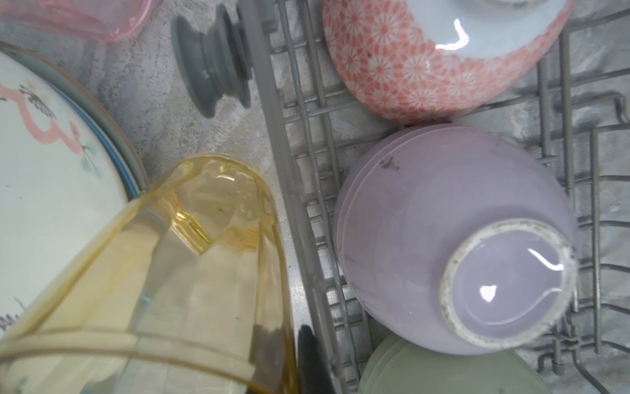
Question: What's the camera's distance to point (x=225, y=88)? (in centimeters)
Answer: Roughly 8.1 cm.

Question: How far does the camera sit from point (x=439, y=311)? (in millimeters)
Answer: Its depth is about 112 mm.

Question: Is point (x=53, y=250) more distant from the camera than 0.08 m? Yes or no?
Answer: yes

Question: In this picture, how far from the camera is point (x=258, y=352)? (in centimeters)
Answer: It's roughly 8.1 cm from the lens.

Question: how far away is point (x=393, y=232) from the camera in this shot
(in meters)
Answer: Roughly 0.119 m from the viewpoint.

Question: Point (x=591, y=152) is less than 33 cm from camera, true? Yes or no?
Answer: yes

